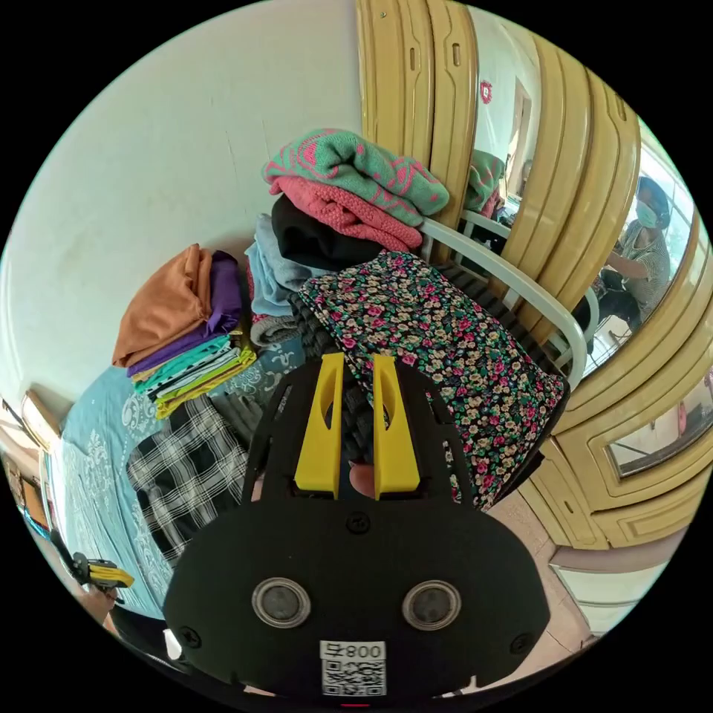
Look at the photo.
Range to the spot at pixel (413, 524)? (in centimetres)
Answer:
~4.4 cm
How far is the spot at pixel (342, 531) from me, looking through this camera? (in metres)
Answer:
~0.043 m
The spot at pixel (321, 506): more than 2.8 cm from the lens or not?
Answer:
yes
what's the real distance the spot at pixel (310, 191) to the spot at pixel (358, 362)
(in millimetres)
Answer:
~263 mm
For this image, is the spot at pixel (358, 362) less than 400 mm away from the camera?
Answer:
yes
